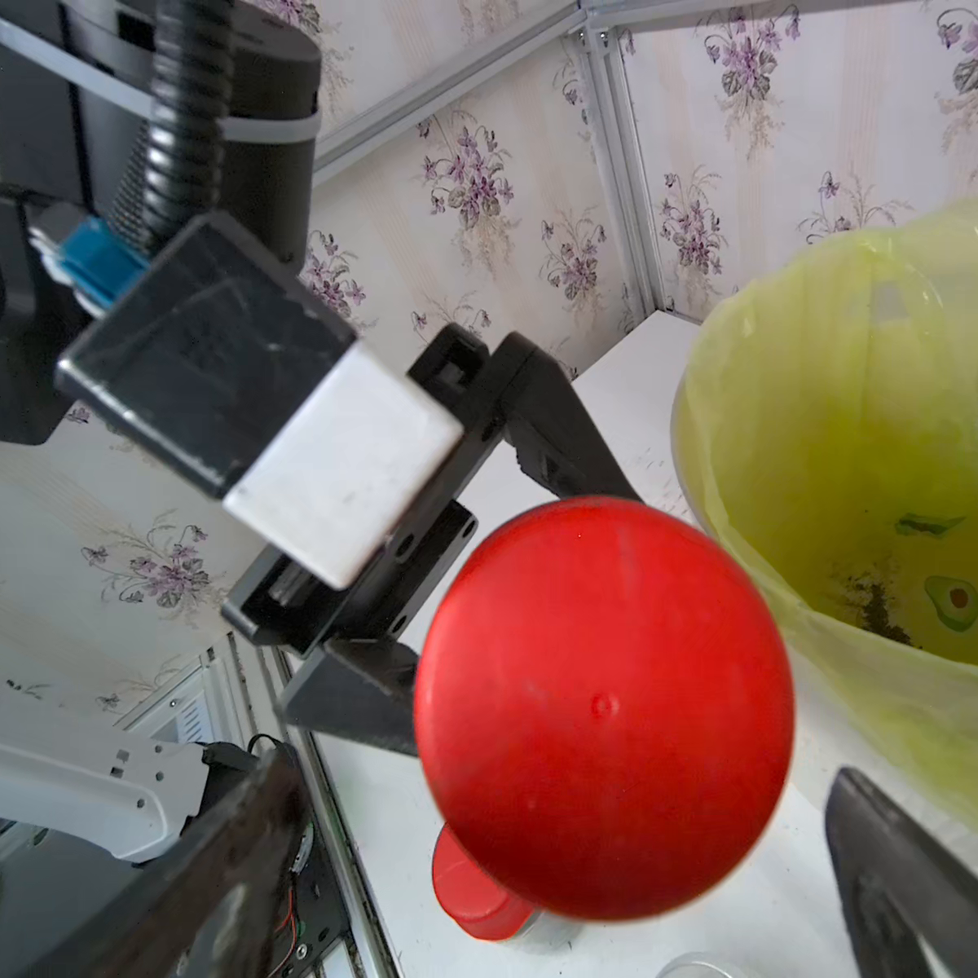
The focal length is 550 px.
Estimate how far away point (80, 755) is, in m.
0.347
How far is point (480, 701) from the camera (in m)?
0.091
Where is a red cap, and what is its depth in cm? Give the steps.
Location: (605, 677)
Endpoints: (432, 625), (777, 798)
Span in the image = √((777 − 432)² + (798 − 625)²) = 386 px
Real span ≈ 6.4 cm
Depth = focal length × real span ÷ span in the image = 550 × 6.4 ÷ 386 = 9.1 cm
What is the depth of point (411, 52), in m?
0.582
